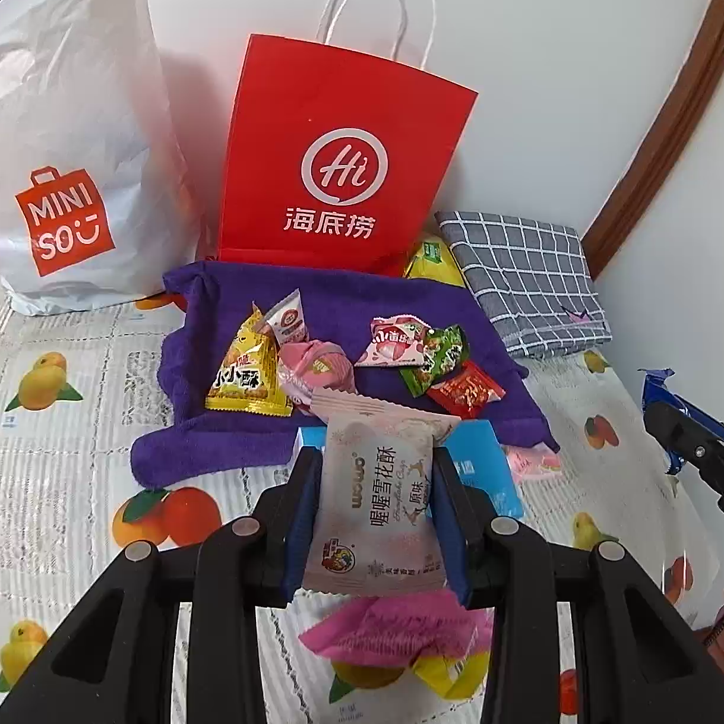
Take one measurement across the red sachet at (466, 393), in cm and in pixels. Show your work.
True span ≈ 4.5 cm
Endpoints: (453, 376), (480, 411)
Span in pixels = √((480 - 453)² + (411 - 376)²) = 44 px
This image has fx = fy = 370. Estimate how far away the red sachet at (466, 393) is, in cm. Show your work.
Distance from the camera = focal length × true span / span in pixels = 370 × 4.5 / 44 = 37.8 cm
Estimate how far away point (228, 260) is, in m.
0.36
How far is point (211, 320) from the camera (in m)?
0.32
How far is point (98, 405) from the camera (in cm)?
24.0
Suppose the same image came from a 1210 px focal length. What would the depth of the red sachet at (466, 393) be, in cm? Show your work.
Distance from the camera = focal length × true span / span in pixels = 1210 × 4.5 / 44 = 123.8 cm
